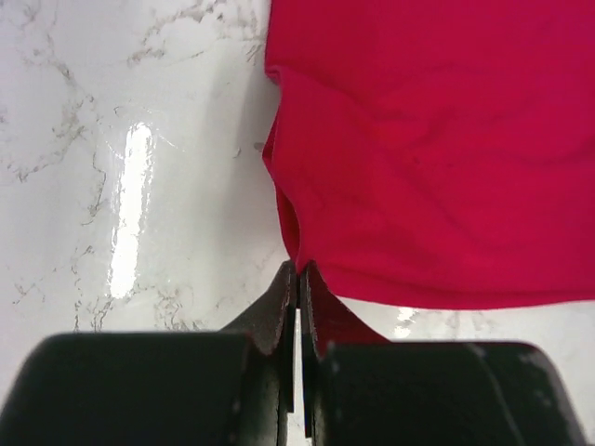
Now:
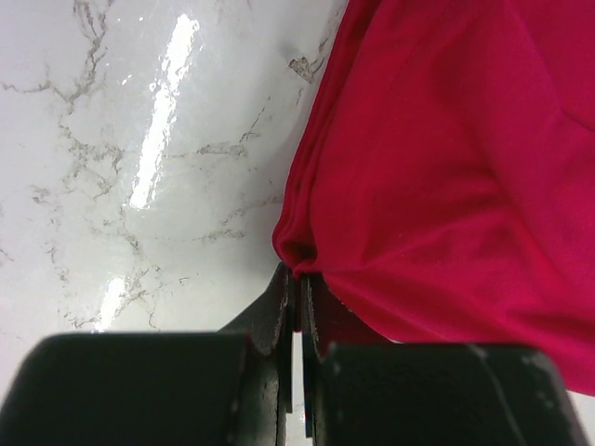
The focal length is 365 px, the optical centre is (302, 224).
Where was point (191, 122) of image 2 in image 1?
out of view
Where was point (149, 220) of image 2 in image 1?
[75, 46]
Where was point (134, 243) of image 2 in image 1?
[65, 73]
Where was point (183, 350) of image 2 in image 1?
on the gripper
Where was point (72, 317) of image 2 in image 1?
[16, 167]
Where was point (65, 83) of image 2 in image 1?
out of view
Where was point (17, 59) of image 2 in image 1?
out of view
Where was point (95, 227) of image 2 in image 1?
[26, 58]
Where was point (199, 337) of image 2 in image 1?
on the gripper
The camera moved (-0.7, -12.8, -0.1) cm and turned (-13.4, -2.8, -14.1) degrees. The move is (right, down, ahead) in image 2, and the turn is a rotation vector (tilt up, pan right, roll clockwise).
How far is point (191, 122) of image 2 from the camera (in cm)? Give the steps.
In image 1: out of view, so can't triangulate
Depth ≈ 12.0 cm
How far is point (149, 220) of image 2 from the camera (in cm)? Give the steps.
In image 1: (75, 46)
Lens distortion: small
Corrected for the turn = (75, 46) rotated by (13.4, 2.8, 14.1) degrees = (129, -127)
Disparity in y = -127 - 220 = -347 px
Pixels from centre = -127 - 224 = -351 px
Depth = (focal length * move down - pixels from centre * move ahead) / disparity = (365 * (-12.8) - (-351) * (-0.1)) / (-347) = (-4672 - 35.1) / (-347) = -4707.1 / (-347) = 13.6 cm
